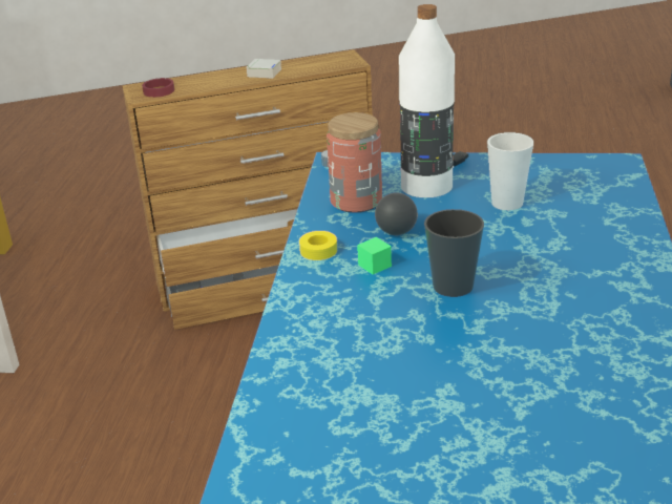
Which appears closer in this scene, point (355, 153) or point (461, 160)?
point (355, 153)

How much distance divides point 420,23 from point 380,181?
25.9 centimetres

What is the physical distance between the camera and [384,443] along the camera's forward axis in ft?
3.523

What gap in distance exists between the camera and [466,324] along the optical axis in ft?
4.148

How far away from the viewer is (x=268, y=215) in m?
2.985

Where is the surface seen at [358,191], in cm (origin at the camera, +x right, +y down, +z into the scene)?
(3.7, -9.8, 152.2)

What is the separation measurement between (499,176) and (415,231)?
0.161 meters

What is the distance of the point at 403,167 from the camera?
1.582 meters

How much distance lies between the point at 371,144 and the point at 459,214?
233 mm

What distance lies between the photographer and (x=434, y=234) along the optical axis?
127.2 centimetres

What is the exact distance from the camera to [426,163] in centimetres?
155.0

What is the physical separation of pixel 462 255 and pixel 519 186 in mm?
280

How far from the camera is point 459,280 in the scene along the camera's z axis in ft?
4.283

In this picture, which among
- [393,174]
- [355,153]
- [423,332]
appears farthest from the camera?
[393,174]

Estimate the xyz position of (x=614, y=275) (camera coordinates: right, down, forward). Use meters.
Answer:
(0.397, 0.034, 1.351)

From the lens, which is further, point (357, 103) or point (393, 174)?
point (357, 103)

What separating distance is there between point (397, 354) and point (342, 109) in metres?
1.679

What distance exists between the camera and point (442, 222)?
1.332 metres

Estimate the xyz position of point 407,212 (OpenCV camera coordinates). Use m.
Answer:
(0.110, -0.060, 1.440)

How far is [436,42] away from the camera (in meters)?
1.463

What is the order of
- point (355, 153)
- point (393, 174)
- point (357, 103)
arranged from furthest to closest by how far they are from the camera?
point (357, 103) > point (393, 174) > point (355, 153)

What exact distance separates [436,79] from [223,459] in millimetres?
714

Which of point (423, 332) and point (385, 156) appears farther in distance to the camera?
point (385, 156)
